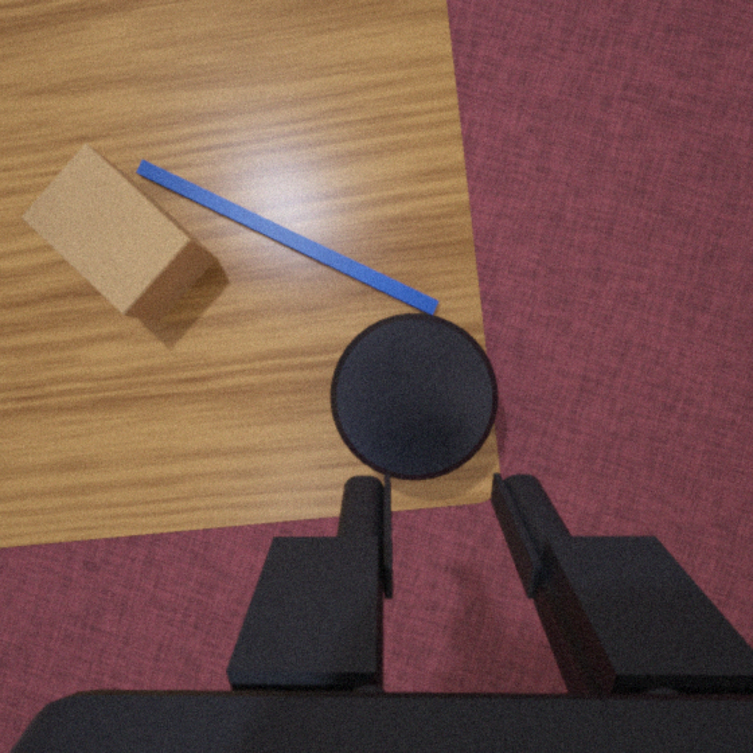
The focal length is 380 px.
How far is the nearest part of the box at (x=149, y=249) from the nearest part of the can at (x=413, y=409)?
0.100 metres.

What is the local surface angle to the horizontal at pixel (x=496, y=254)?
0 deg.

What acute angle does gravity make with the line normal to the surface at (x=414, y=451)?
0 deg.

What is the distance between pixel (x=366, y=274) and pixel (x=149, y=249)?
0.116 metres.

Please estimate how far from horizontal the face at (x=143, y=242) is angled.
0 deg.

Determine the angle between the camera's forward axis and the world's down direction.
3 deg.

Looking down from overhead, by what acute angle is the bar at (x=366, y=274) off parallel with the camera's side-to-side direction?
26 deg.

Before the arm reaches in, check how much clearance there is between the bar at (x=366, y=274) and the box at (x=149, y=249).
0.005 metres.

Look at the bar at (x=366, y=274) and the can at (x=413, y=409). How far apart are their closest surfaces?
0.005 metres.

